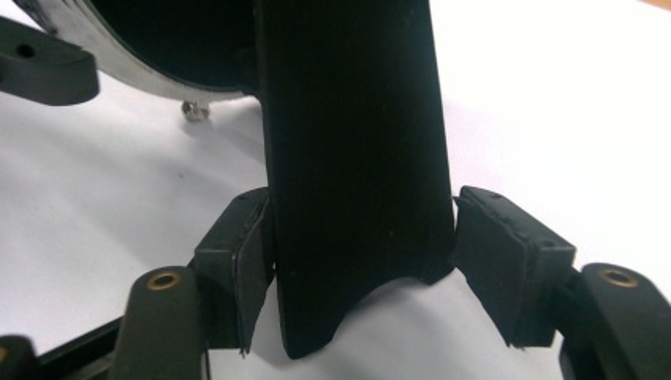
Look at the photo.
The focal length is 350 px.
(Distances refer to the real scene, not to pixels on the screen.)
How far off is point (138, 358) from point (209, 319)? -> The distance is about 0.017 m.
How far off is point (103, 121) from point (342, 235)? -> The distance is about 0.132 m.
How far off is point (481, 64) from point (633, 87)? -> The distance is about 0.099 m.
